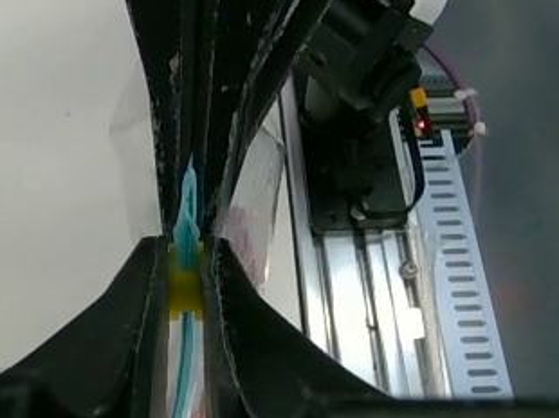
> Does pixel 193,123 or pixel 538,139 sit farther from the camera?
pixel 538,139
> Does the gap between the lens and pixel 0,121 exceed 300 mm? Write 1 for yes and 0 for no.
1
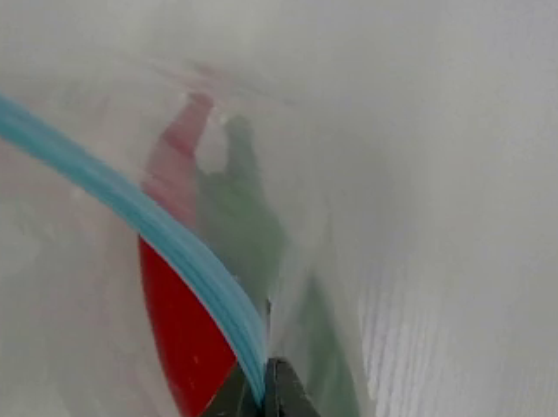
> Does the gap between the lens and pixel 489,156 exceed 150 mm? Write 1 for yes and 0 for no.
1
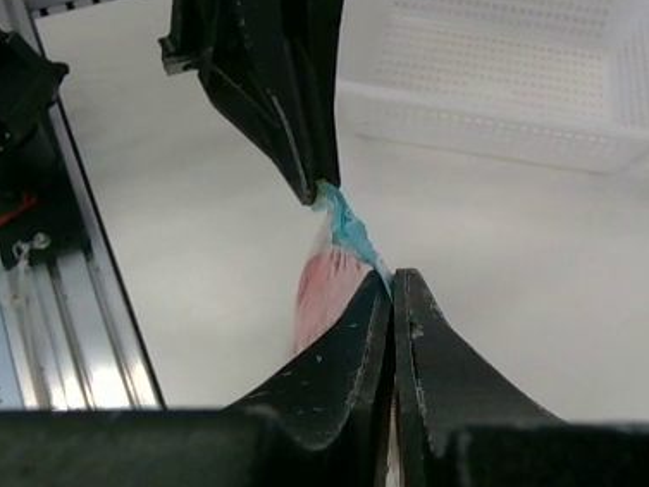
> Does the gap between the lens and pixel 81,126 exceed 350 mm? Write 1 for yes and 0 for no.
1
